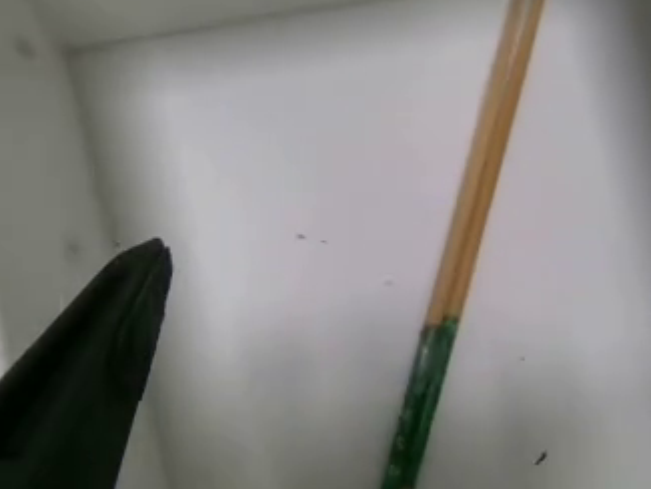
What's the depth of point (x=269, y=271) in this frame in cm? Roughly is fine. Format: JSON Answer: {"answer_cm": 26}
What's the camera's distance to point (x=257, y=361) in cm? Roughly is fine. Format: JSON Answer: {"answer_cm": 26}
Distance of point (x=197, y=73) from the lens in cm? Roughly is fine. Format: JSON Answer: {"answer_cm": 27}
Length of the straight line joining point (x=197, y=73) and point (x=275, y=391) in cm? Roughly is fine. Format: JSON Answer: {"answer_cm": 13}
What is the true 3D distance from point (x=353, y=247) to point (x=257, y=361) in cm? Roughly is fine. Format: JSON Answer: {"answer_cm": 6}
Tell me the distance between the camera and point (x=353, y=247). [cm] Roughly is fine. Format: JSON Answer: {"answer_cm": 26}
What's the z-distance of point (x=275, y=391) from the camera in cm? Roughly is fine. Format: JSON Answer: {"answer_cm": 25}
